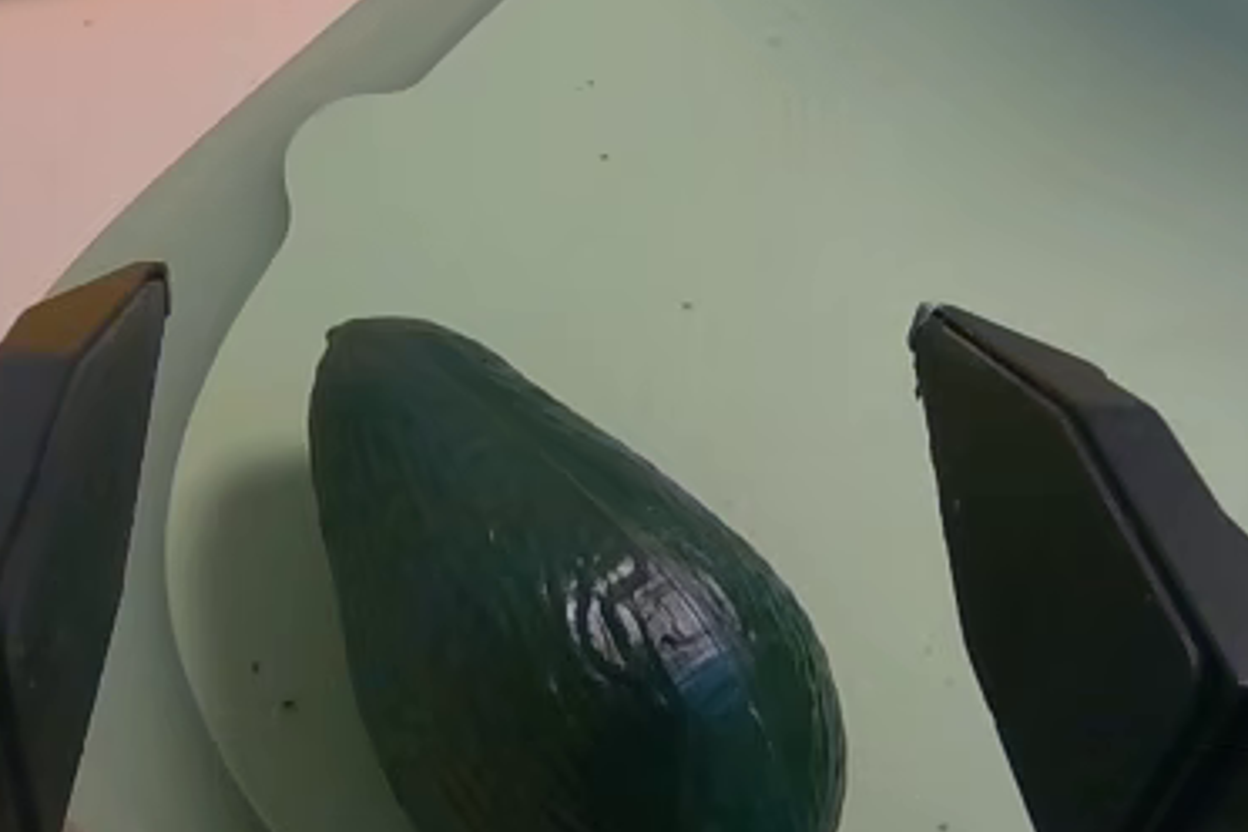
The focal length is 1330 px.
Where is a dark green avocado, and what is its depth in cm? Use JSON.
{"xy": [585, 676], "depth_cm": 14.3}
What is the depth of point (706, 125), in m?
0.27
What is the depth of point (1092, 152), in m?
0.27
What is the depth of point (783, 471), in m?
0.23
